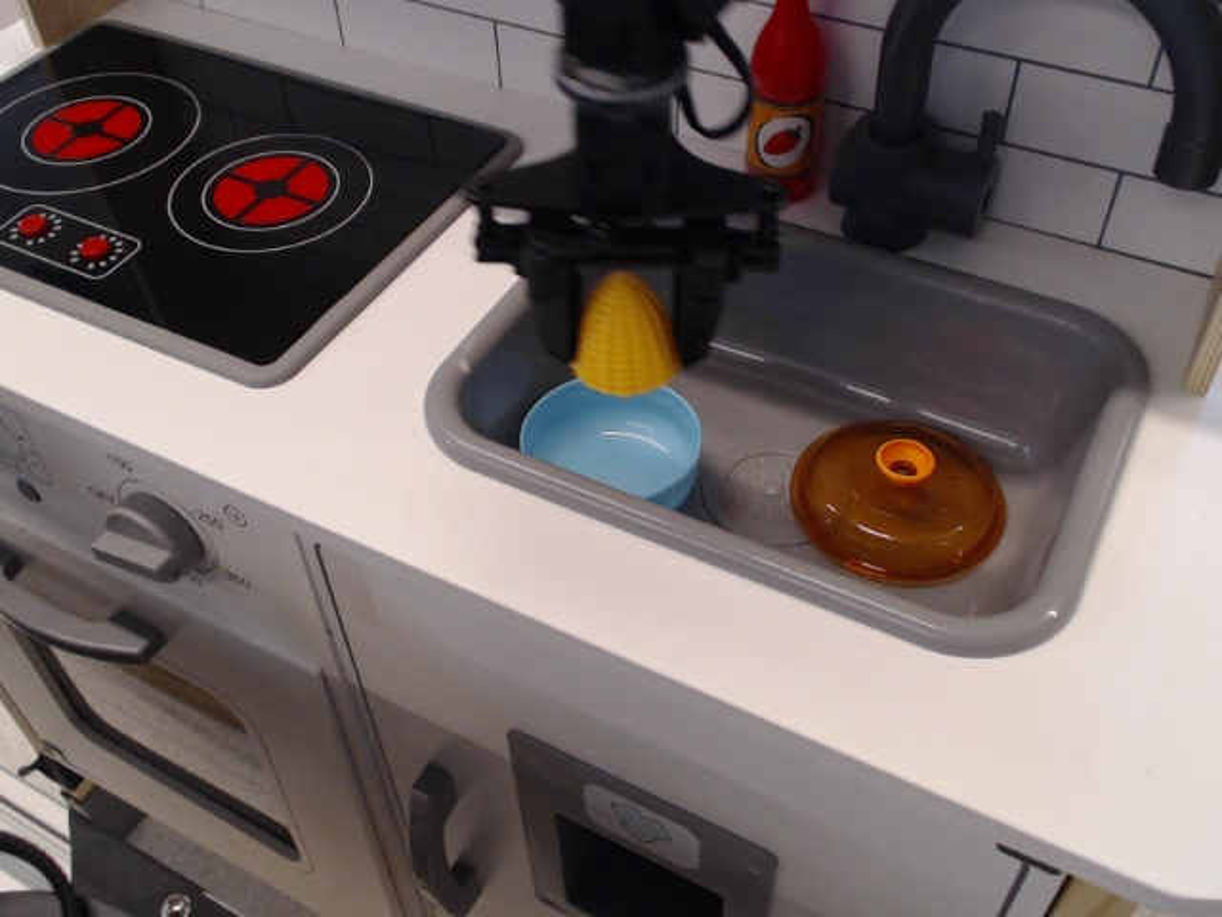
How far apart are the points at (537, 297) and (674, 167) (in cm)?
6.1
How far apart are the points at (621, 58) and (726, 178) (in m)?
0.06
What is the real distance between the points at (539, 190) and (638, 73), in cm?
6.1
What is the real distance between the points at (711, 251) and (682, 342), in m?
0.04
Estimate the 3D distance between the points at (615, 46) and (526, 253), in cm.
7.7
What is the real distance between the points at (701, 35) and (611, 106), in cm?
3.1
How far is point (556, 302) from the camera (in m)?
0.39
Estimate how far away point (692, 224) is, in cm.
38.4
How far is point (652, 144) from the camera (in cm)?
34.1
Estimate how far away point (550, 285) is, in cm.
38.1
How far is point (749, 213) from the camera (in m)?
0.36
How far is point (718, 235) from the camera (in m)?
0.37
